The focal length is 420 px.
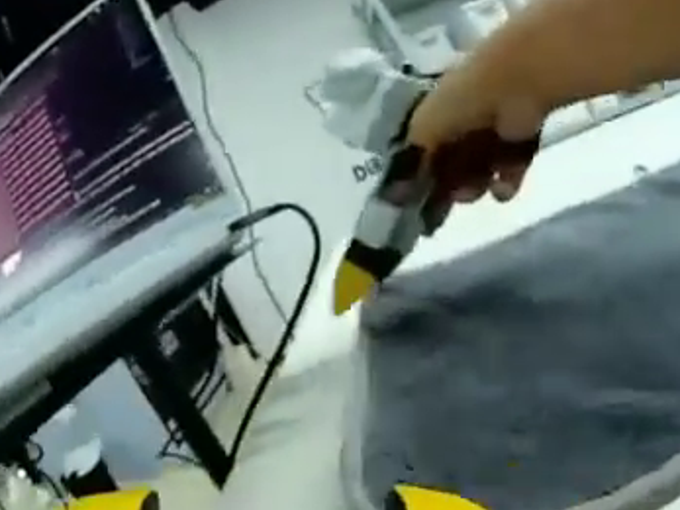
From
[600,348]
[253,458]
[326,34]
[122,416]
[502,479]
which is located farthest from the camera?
[326,34]

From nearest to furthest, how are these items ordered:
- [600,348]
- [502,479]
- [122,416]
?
1. [502,479]
2. [600,348]
3. [122,416]

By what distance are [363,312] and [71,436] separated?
1.976 meters

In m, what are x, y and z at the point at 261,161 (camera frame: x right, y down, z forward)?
(-0.495, -0.615, 2.667)

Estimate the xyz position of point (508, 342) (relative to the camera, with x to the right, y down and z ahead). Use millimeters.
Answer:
(100, 47, 228)

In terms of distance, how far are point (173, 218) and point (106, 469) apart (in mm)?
1861

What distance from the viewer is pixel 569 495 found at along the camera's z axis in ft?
0.353

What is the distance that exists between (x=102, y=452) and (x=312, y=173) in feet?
6.758

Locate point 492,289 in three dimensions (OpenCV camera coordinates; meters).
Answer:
(0.122, 0.024, 0.316)

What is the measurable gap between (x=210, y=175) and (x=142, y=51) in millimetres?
125

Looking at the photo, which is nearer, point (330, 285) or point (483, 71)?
point (483, 71)

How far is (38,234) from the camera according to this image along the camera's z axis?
290 mm

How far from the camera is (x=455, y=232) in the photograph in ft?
1.874

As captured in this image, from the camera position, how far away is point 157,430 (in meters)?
1.670

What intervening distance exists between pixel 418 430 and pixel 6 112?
1.409 feet

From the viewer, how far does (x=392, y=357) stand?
0.279 meters

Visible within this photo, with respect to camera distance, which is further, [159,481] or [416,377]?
[159,481]

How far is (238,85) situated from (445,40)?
1366 millimetres

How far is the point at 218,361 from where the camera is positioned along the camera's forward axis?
7.993ft

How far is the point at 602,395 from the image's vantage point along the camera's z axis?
0.145 meters

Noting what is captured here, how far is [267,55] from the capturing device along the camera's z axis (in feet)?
8.522

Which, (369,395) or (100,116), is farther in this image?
(100,116)

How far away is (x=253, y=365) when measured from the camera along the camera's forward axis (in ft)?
8.657
